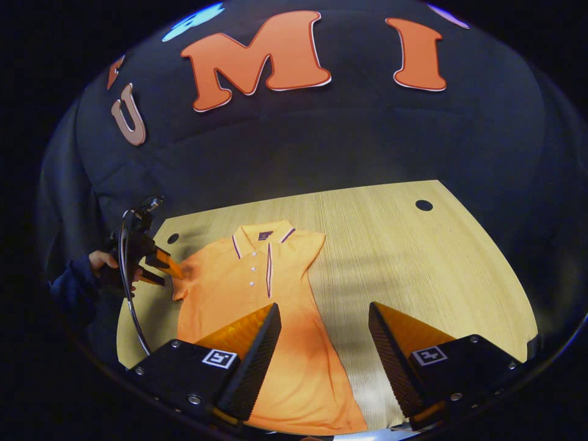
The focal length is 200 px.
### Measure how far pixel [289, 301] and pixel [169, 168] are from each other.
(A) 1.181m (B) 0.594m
B

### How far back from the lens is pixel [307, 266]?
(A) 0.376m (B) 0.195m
A

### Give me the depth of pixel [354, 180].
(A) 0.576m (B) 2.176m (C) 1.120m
A

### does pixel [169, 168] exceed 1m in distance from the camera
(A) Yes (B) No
B

